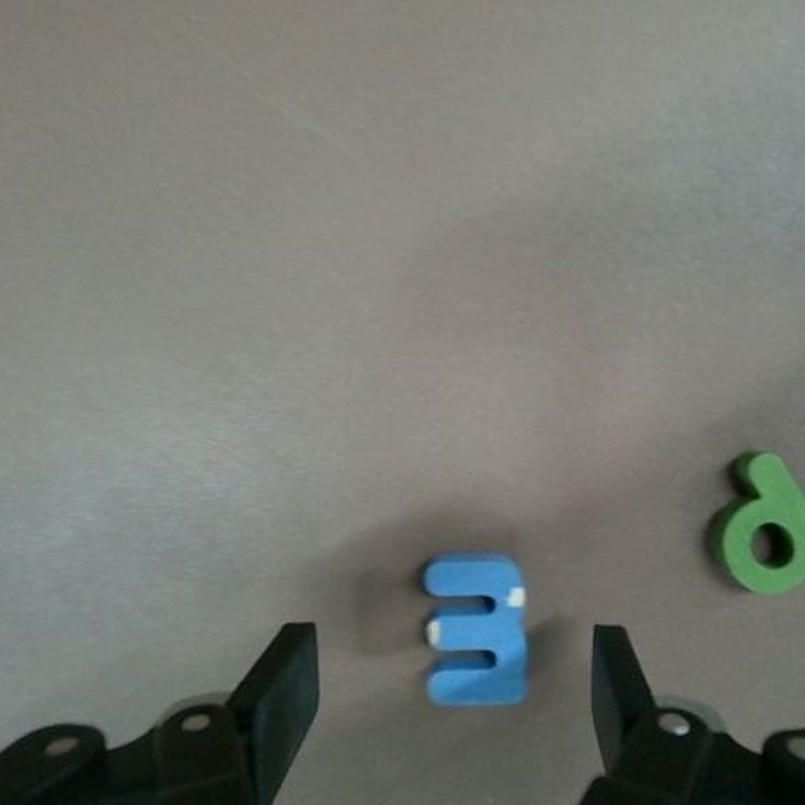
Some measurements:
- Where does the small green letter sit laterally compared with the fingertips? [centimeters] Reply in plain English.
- In the left-right direction, the small green letter is displaced from the claw by 7.7 cm right.
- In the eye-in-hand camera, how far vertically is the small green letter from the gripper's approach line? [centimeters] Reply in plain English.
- In tool coordinates, the vertical delta from the gripper's pointing axis to the small green letter is 4.3 cm up.
